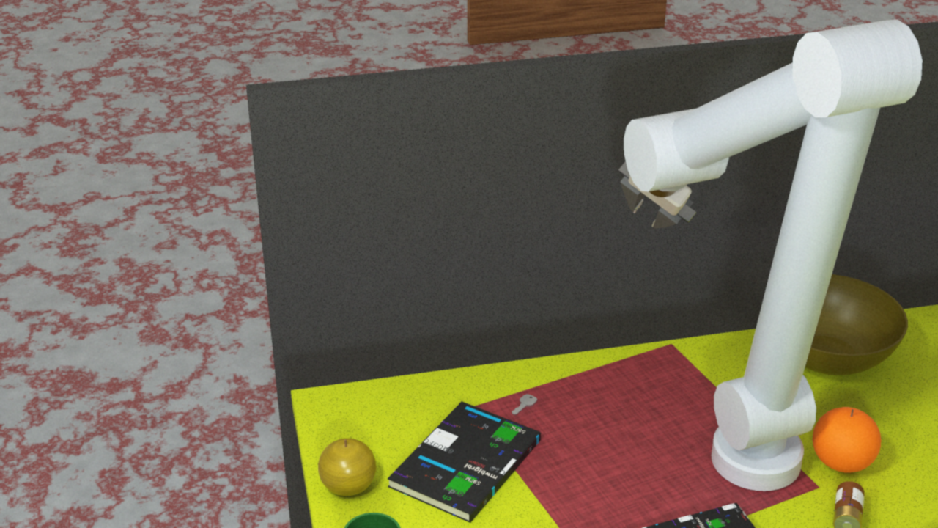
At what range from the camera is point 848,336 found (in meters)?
1.917

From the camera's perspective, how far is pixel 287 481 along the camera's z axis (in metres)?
2.276

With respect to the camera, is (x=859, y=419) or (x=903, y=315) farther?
(x=903, y=315)

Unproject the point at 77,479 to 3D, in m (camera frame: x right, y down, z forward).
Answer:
(-0.883, 0.487, 2.990)

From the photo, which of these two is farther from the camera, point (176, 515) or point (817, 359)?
point (176, 515)

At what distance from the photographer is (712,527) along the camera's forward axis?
158.1 centimetres

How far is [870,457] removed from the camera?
65.01 inches

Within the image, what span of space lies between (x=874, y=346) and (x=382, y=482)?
73.3cm

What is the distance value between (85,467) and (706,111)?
2024mm

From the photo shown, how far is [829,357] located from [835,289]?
7.32 inches

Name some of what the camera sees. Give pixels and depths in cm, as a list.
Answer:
- book [464, 461]: 168.2 cm

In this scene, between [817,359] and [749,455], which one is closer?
[749,455]

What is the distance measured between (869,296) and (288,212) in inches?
33.91

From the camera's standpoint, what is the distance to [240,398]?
3232 mm

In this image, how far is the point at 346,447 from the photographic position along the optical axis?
1626 mm

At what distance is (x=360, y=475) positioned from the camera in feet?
5.303

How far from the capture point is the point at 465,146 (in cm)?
199.2

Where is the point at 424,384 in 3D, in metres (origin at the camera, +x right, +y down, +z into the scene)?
(-0.061, 0.167, 1.835)
